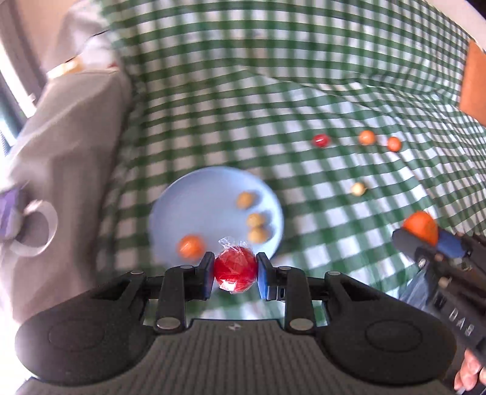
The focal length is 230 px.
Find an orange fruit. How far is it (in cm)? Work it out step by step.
Position in the image: (191, 246)
Edges: (177, 246), (205, 249)
Size in pixels = √((205 − 177)² + (249 − 246)²) = 28 px
Physical size ≈ 3.8 cm
Depth = focal length × physical size / size in pixels = 230 × 3.8 / 28 = 31.2 cm
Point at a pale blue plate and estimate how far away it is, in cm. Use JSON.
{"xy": [197, 197], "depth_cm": 36.9}
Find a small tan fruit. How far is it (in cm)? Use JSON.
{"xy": [358, 188], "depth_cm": 37.7}
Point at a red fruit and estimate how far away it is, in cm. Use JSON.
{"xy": [321, 140], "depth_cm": 43.8}
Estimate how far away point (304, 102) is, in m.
0.521
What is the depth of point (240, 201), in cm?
35.8
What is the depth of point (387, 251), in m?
0.326
